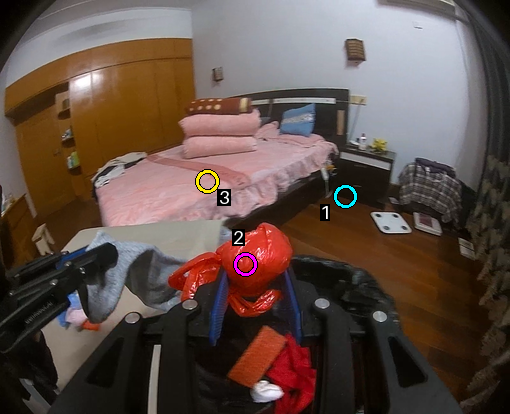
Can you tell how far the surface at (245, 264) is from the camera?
10.4 cm
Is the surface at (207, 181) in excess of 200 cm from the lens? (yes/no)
no
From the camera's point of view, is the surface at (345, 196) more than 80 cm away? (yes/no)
yes
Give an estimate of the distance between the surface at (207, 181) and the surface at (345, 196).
128.7 cm
